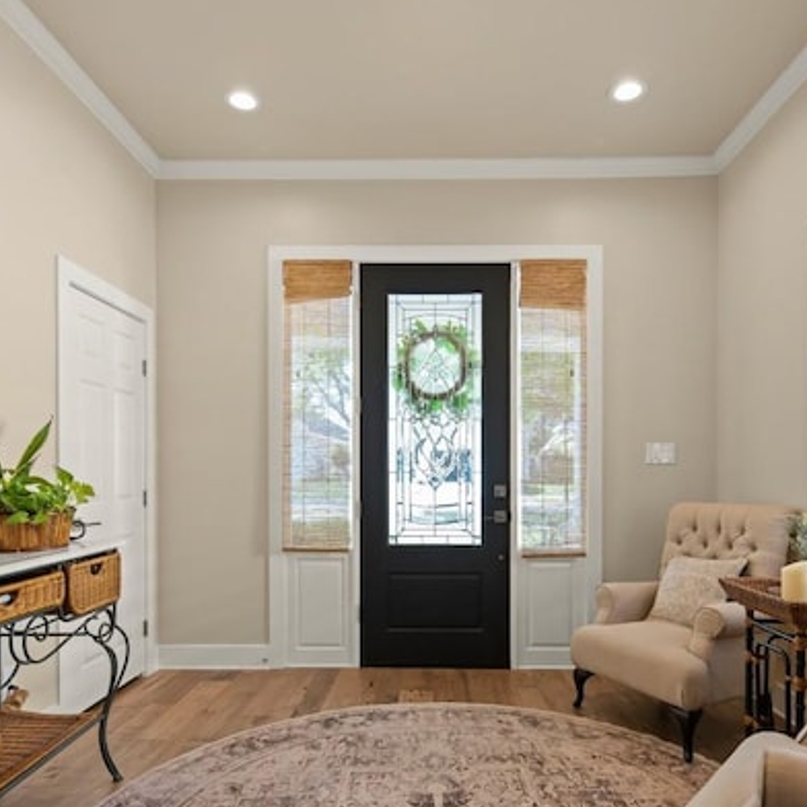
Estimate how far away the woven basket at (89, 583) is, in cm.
232.6
